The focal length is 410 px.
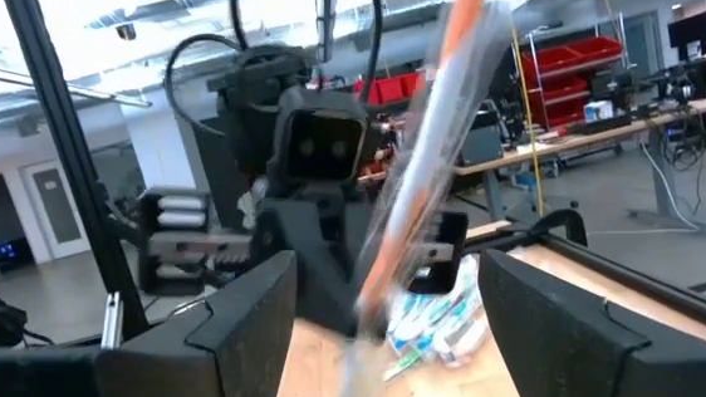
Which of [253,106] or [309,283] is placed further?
[253,106]

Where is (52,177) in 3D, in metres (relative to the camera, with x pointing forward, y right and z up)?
(4.659, -3.533, 0.243)

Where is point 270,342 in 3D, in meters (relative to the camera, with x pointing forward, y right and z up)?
(0.081, -0.017, -0.029)

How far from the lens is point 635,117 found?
2.372 metres

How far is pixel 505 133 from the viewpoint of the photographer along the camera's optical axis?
2.452 meters

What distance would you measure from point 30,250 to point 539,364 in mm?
6030

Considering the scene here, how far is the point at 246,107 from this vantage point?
26.8 centimetres

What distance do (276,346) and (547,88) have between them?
196.01 inches

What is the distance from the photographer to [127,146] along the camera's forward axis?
4613 mm

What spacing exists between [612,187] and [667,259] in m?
1.680

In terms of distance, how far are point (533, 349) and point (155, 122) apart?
5.278 metres

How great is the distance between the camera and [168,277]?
0.208 meters

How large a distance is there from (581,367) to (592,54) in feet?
17.589

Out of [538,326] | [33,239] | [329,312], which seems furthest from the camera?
[33,239]

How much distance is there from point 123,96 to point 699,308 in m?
5.315

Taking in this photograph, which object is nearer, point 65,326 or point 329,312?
point 329,312

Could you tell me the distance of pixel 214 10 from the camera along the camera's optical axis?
3838 millimetres

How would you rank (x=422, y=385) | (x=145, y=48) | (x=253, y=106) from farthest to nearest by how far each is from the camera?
(x=145, y=48)
(x=422, y=385)
(x=253, y=106)

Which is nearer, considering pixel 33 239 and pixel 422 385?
pixel 422 385

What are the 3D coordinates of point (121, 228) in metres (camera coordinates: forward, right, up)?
(0.666, -0.386, -0.049)

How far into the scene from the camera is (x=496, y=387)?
392 millimetres

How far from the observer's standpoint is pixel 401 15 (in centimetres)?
435.5

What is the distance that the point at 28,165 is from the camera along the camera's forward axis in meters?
4.593
